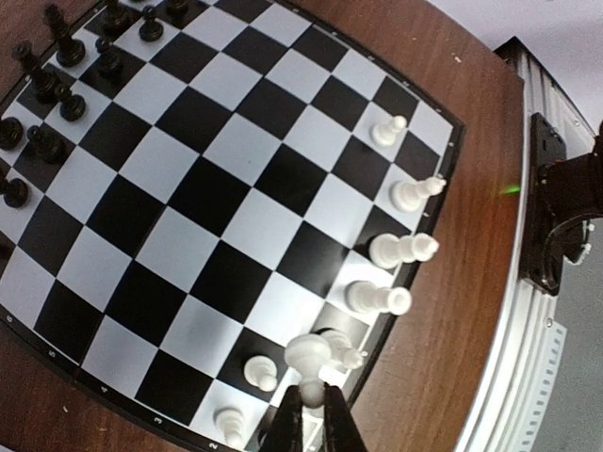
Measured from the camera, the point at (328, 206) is 17.3 centimetres away.
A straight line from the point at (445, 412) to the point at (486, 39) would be 43.8 centimetres long.
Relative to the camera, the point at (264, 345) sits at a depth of 15.2 centimetres.
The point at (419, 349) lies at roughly 19.9 centimetres from the camera.
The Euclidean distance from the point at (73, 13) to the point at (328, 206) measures 24.1 centimetres.
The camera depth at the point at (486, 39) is 32.5 centimetres.
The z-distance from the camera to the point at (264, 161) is 16.5 centimetres.
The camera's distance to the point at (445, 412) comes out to 20.0 centimetres.
